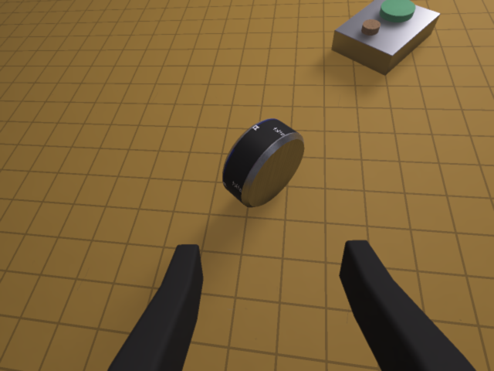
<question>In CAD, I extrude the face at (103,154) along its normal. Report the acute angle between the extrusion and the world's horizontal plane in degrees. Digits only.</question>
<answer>90</answer>
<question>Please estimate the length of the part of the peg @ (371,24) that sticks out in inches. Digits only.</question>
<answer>0.3</answer>
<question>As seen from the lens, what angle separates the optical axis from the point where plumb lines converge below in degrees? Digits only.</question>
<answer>31</answer>
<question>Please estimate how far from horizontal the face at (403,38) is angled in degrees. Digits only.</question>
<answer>0</answer>
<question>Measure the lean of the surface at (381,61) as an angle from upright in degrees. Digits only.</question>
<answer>0</answer>
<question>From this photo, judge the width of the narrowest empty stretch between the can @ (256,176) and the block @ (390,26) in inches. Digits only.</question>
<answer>7.4</answer>
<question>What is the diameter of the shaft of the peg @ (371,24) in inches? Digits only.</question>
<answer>0.9</answer>
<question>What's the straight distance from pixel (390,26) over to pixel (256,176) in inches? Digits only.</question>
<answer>12.3</answer>
